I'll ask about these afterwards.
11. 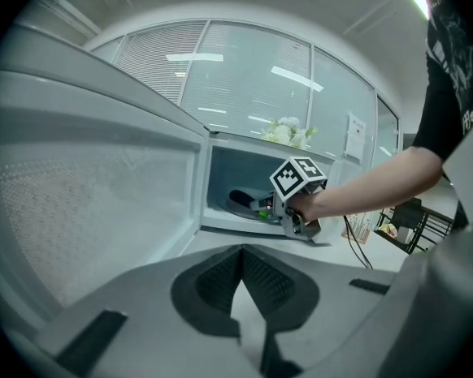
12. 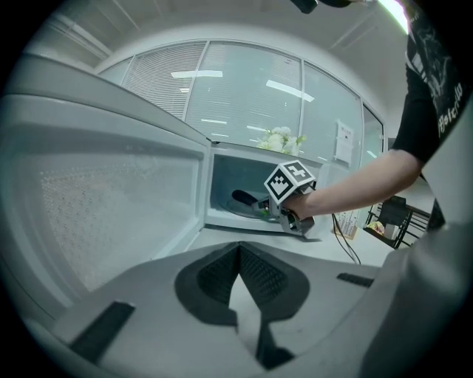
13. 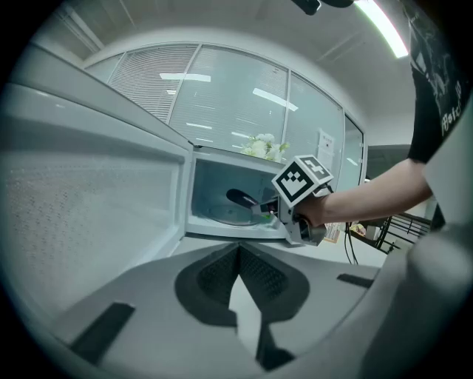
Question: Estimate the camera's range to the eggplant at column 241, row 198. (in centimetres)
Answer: 33.4cm

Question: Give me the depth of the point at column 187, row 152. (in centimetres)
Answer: 21.8cm

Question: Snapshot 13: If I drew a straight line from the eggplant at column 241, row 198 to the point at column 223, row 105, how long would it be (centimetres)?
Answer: 95.0cm

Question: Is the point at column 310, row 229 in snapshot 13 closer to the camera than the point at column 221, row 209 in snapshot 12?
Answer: Yes

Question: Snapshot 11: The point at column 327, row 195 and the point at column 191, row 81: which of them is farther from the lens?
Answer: The point at column 191, row 81

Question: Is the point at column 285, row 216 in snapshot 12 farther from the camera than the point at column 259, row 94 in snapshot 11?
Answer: No

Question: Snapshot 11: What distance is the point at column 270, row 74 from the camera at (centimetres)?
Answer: 77.6cm

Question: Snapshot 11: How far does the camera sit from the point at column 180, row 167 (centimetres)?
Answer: 18.5cm

